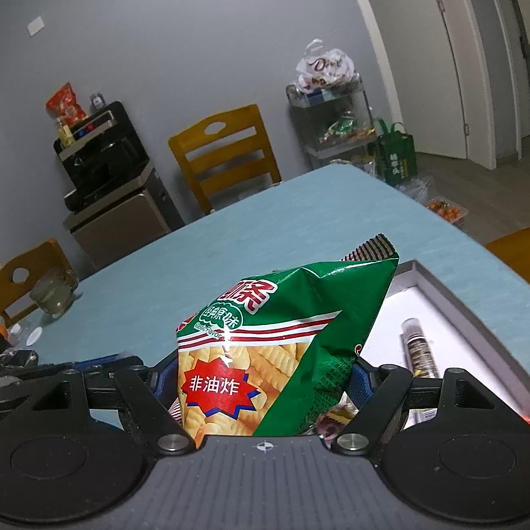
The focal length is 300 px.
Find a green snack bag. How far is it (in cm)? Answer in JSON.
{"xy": [268, 356], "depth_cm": 10.5}
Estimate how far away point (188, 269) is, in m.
0.52
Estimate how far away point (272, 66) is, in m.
1.17
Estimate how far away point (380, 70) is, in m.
1.25
